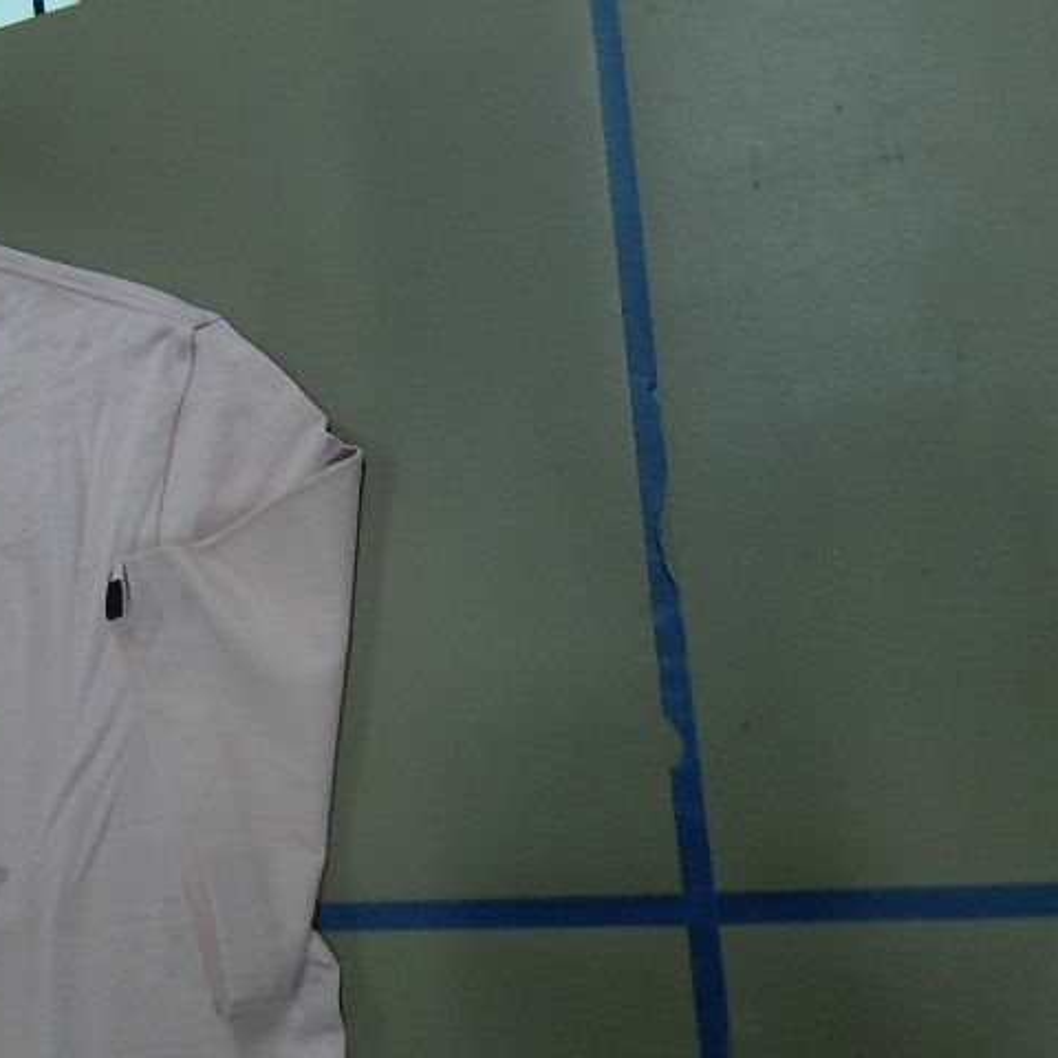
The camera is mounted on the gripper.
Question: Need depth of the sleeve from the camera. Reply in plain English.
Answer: Relative to the camera, the sleeve sits at a depth of 0.387m.

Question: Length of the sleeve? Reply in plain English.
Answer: In the real world, the longest dimension of the sleeve is about 0.222m.

